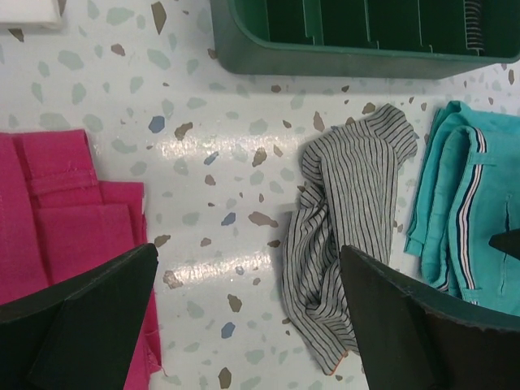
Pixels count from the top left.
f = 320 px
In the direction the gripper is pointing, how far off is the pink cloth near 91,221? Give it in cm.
Roughly 5.9 cm.
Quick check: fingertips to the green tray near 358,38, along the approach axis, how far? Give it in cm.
Roughly 20.1 cm.
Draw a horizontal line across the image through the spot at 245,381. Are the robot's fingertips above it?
Yep.
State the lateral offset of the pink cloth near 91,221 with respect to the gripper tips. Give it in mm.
Left: 117 mm.
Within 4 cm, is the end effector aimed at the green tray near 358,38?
Nope.
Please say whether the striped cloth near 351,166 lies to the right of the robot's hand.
Yep.
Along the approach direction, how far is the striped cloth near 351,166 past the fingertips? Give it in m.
Roughly 0.144 m.
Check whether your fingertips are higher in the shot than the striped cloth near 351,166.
Nope.
